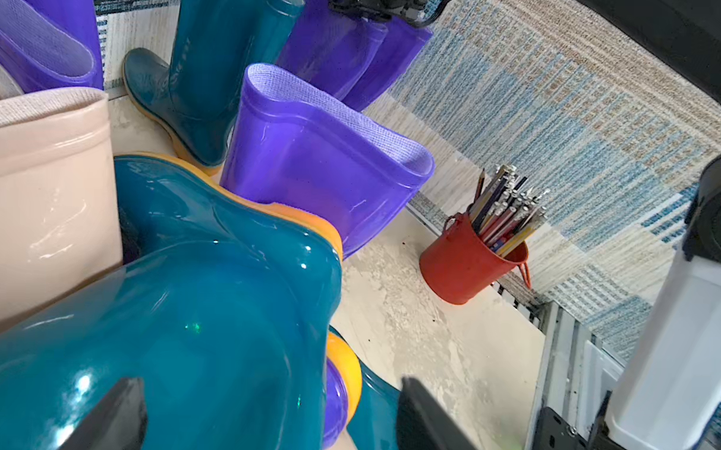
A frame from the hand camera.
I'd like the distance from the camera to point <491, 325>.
About 69 centimetres.
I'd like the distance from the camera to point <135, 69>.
About 55 centimetres.
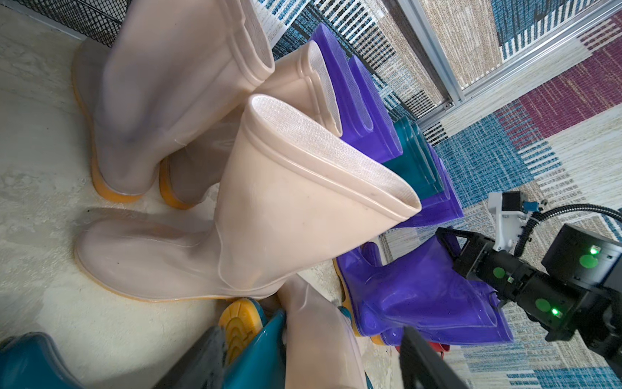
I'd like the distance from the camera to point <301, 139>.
About 18 centimetres.
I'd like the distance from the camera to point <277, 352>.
About 29 centimetres.
